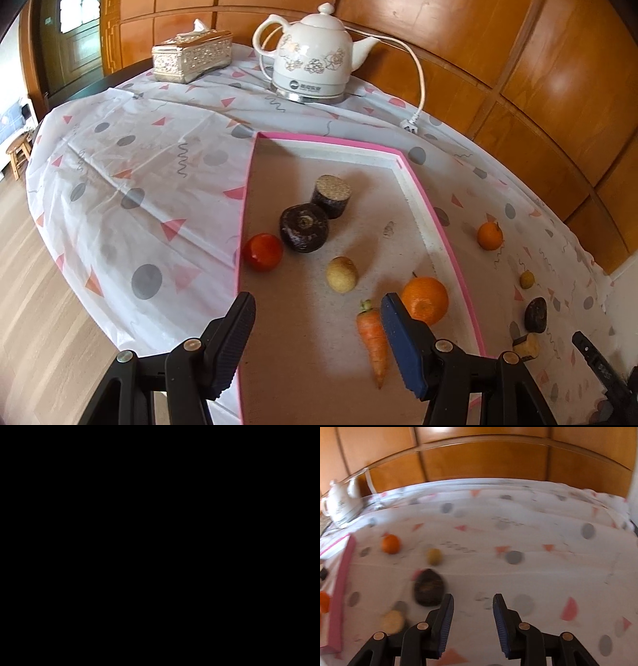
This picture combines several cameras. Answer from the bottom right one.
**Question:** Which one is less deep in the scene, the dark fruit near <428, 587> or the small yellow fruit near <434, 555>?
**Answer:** dark fruit

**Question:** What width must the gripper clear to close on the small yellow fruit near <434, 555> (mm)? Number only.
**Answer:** 25

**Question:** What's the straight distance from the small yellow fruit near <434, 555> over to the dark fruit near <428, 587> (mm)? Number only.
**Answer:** 60

